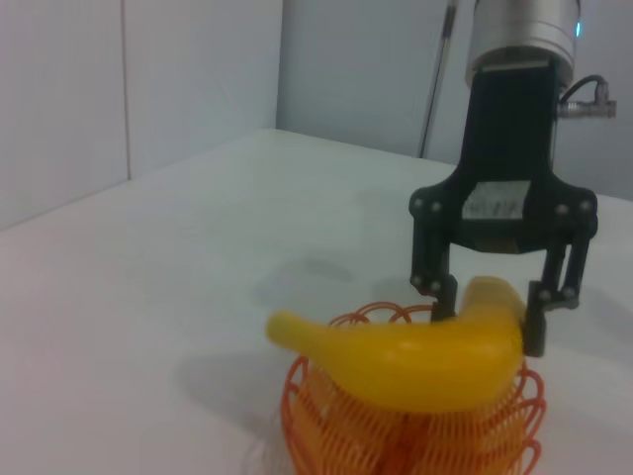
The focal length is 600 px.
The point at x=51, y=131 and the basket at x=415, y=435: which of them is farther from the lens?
point at x=51, y=131
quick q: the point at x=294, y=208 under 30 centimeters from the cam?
No.
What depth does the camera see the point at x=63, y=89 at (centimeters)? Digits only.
56.6
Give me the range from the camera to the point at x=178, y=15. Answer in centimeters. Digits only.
69.1
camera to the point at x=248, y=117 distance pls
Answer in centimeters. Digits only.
90.6
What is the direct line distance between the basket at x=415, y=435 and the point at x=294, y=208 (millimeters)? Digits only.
366
